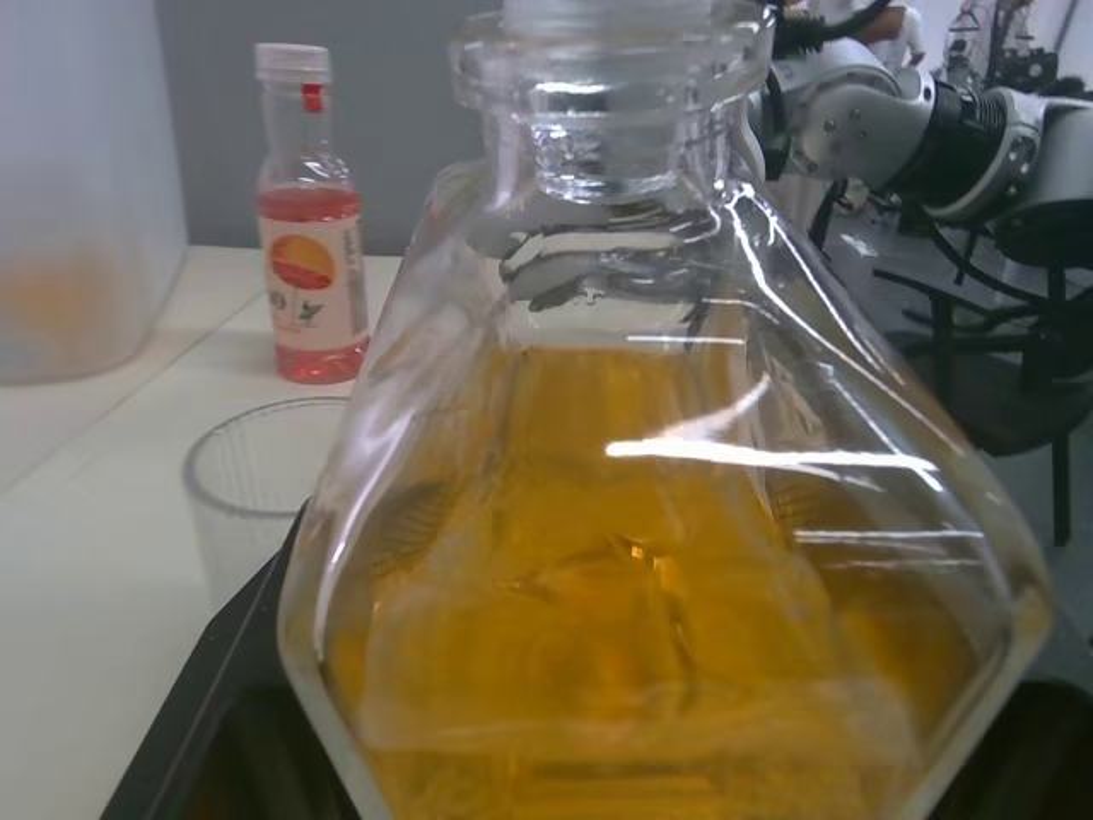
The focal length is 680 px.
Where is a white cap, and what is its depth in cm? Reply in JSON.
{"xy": [279, 60], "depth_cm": 37.6}
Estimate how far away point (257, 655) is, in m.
0.07
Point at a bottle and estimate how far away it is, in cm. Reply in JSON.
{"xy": [309, 204], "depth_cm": 40.4}
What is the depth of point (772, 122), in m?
0.34
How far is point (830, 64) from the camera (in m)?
0.32
